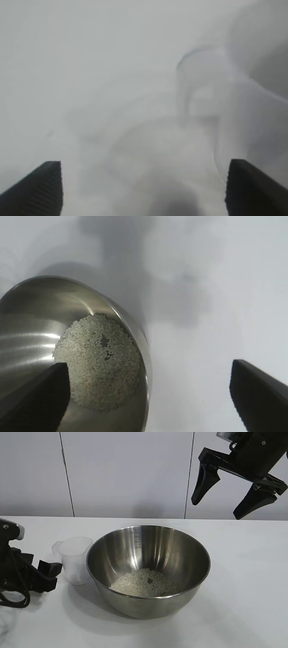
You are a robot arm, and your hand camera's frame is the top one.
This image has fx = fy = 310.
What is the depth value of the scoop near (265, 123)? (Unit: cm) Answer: Close to 18.7 cm.
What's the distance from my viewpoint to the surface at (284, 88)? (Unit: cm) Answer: About 20.2 cm.
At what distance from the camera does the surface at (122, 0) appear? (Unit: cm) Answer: Estimated at 29.9 cm.
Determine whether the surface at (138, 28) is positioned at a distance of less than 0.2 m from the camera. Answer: no
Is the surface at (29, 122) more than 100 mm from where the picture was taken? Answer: yes
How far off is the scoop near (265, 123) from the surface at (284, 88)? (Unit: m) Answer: Around 0.033 m.
